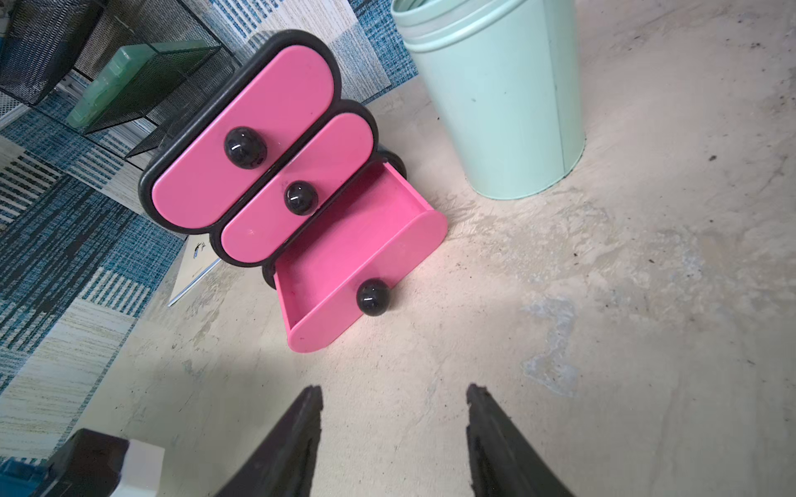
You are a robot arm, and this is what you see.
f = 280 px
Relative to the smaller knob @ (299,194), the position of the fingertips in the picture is lower.
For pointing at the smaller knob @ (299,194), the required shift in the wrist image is up.
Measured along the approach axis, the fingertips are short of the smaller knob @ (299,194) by 18.3 cm.
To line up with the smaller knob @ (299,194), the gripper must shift left.
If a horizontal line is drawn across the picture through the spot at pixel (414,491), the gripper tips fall above it.
